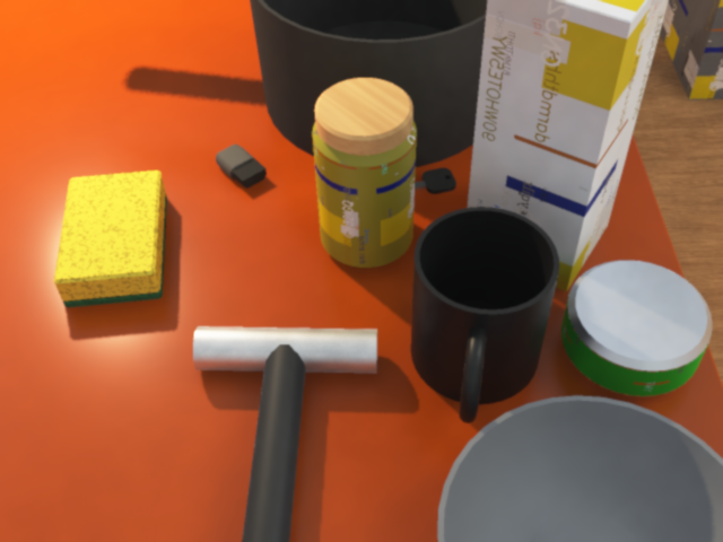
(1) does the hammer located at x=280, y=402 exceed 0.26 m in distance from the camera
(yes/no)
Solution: yes
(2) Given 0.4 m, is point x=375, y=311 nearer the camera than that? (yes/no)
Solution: no
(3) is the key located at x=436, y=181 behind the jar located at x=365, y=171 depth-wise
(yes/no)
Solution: yes
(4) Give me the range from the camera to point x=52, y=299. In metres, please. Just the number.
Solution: 0.595
